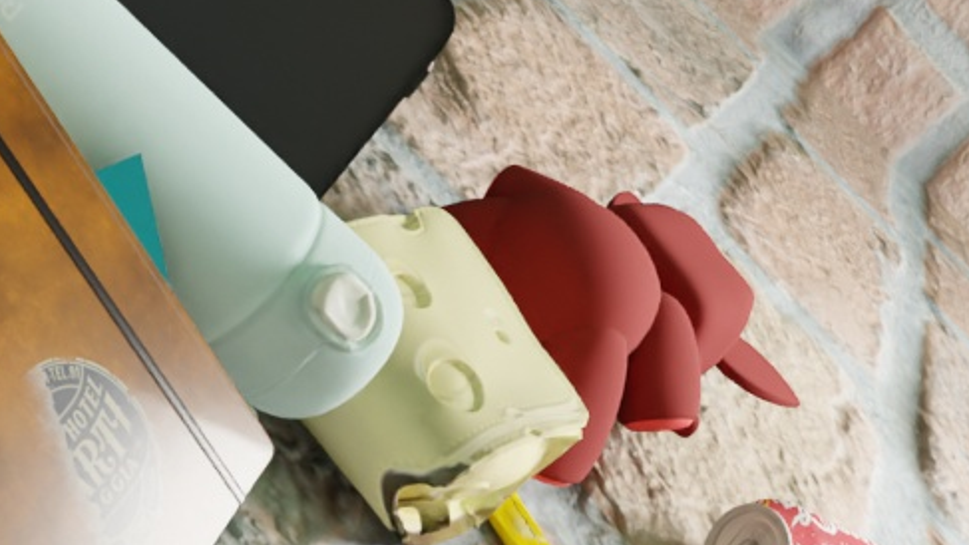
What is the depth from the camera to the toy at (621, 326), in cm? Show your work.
Edges: (501, 171), (601, 456)
Actual size across the view ≈ 14.9 cm
Apparent size = sqrt((601 - 501)^2 + (456 - 171)^2) = 302 px
Focal length ≈ 1830 px
Depth = focal length * actual size / apparent size = 1830 * 14.9 / 302 = 90.3 cm
